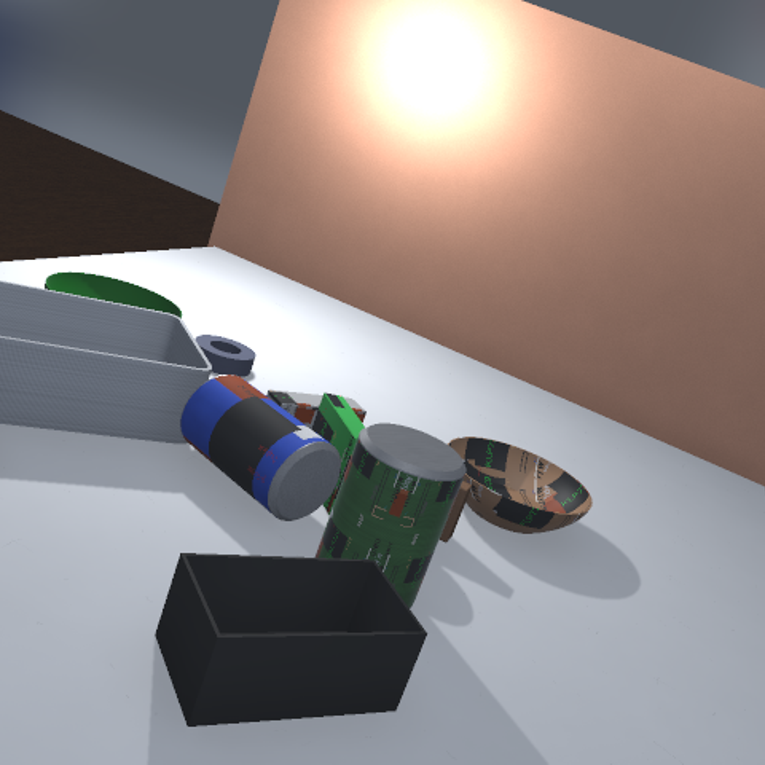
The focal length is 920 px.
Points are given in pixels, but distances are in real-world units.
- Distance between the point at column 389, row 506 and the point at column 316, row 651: 122 millimeters
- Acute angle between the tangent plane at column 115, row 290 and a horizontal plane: 76 deg
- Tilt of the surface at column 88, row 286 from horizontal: 76 deg
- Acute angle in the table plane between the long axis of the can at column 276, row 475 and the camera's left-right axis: 45 deg
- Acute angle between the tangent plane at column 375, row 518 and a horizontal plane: 90 deg
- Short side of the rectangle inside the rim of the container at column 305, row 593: 68 millimeters
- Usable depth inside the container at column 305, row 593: 51 millimeters
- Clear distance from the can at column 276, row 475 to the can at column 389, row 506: 46 millimeters
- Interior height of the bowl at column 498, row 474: 33 millimeters
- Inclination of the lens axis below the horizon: 17 deg
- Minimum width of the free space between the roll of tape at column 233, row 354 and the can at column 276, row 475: 160 millimeters
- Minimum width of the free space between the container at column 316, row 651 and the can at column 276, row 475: 119 millimeters
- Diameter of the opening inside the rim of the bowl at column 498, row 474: 139 millimeters
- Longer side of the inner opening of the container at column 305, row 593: 116 millimeters
